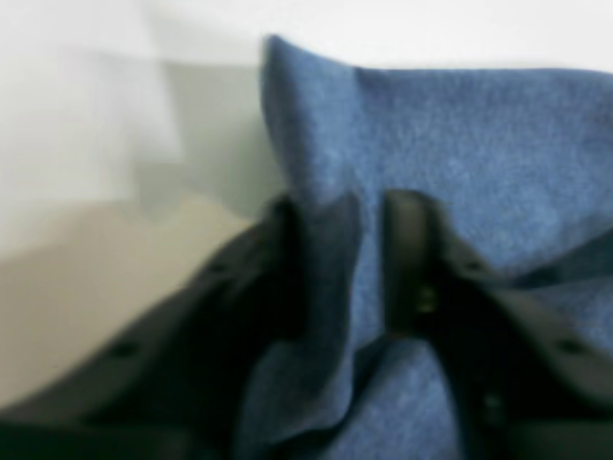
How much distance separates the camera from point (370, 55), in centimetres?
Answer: 12.9 cm.
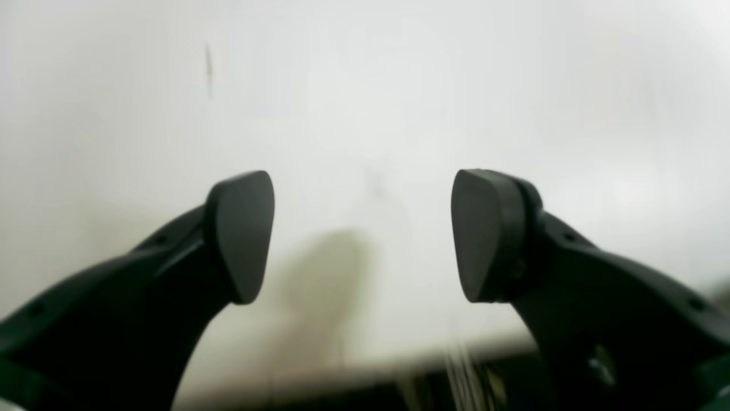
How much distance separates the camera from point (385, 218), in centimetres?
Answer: 14.7 cm.
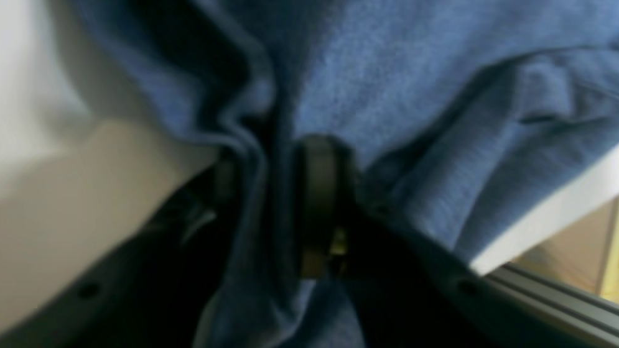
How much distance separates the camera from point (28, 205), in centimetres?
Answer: 8.5 cm.
